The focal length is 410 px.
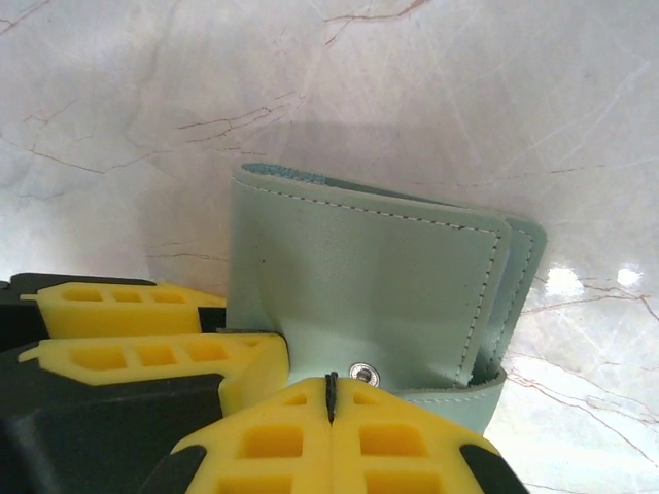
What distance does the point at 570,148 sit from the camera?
9.2 centimetres

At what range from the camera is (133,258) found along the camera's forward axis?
14.7cm

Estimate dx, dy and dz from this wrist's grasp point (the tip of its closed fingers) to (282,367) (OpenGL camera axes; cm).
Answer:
(-1.4, 0.1, -2.3)

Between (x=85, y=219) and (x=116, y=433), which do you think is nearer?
(x=116, y=433)

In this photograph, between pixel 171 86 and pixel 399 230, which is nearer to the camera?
pixel 399 230

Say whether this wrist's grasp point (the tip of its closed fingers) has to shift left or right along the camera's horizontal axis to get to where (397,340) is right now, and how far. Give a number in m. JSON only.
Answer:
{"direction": "right", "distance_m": 0.017}

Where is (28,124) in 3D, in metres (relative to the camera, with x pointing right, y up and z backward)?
(-0.103, 0.043, -0.139)

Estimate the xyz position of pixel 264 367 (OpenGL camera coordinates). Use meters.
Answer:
(-0.015, -0.031, -0.103)

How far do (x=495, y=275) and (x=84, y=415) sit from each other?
0.280 ft

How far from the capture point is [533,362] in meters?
0.114

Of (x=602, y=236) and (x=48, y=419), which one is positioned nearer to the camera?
(x=48, y=419)

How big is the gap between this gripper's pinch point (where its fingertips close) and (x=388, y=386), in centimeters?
2.5

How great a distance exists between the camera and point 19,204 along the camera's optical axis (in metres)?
0.155

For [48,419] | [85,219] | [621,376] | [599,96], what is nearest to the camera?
[48,419]

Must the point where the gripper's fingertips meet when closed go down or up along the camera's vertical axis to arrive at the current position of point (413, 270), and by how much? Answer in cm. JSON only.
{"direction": "up", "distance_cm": 3.0}

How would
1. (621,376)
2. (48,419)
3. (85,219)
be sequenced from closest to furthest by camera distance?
(48,419)
(621,376)
(85,219)

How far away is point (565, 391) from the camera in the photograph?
11.5cm

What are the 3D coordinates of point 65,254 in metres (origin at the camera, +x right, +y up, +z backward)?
(-0.102, -0.002, -0.158)

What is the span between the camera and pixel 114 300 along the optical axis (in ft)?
0.384

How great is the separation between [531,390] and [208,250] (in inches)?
4.30

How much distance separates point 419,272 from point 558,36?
59mm

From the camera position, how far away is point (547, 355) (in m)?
0.112

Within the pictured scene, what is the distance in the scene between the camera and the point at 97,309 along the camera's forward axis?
0.355ft

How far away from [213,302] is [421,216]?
75 millimetres

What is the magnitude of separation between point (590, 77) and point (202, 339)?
10.9 cm

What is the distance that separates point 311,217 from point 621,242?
0.075 m

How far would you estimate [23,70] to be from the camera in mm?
131
